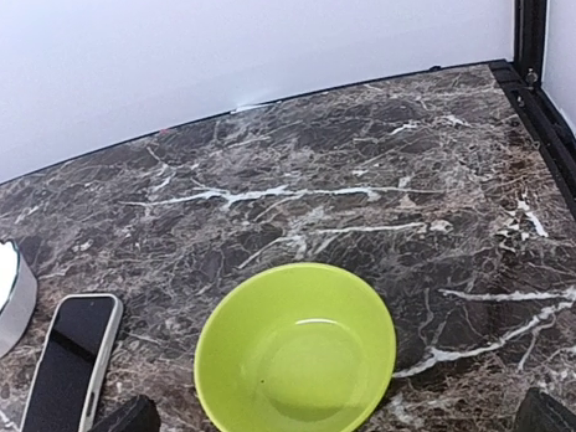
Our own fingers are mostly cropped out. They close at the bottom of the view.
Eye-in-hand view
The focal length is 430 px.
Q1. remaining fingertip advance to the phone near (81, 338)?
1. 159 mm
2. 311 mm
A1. 1

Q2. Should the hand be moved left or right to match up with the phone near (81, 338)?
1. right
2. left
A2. 2

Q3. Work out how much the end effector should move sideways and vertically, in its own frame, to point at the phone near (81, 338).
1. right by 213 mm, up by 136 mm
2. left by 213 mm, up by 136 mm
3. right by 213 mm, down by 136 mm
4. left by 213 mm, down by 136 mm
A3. 4

